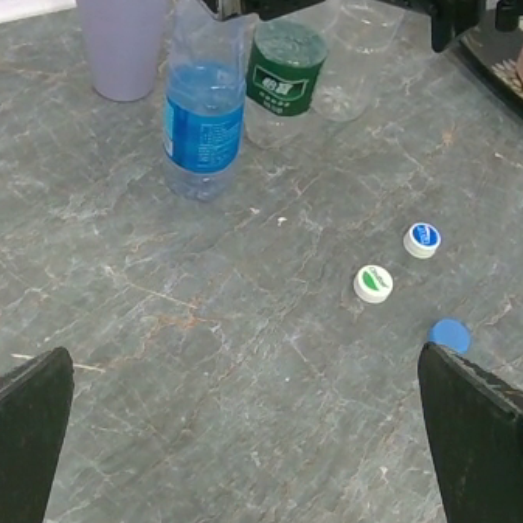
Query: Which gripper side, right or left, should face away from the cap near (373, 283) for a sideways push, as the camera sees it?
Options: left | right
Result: left
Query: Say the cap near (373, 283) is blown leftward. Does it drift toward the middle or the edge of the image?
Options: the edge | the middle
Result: the middle
